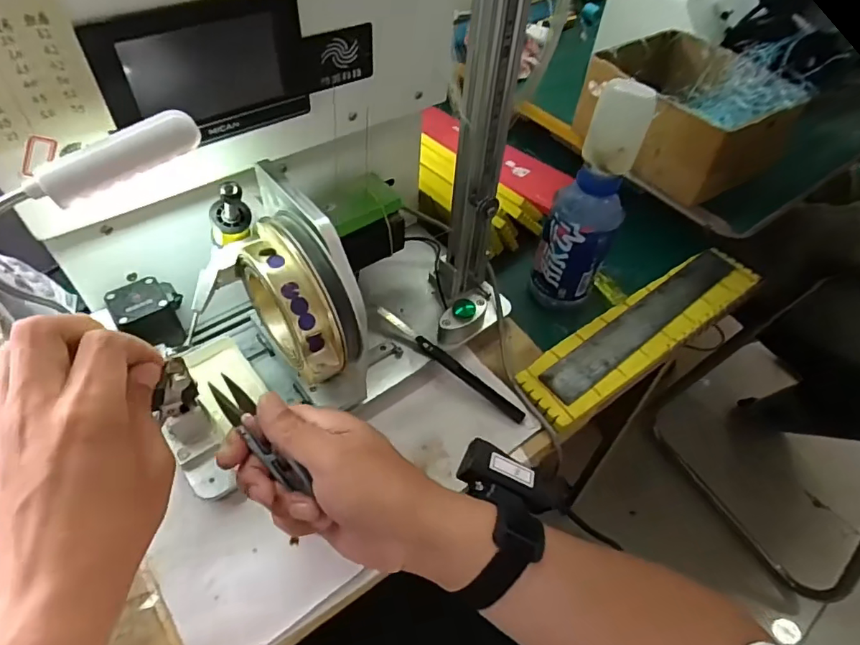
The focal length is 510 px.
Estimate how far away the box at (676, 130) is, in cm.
61.2
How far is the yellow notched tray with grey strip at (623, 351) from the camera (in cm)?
56.1
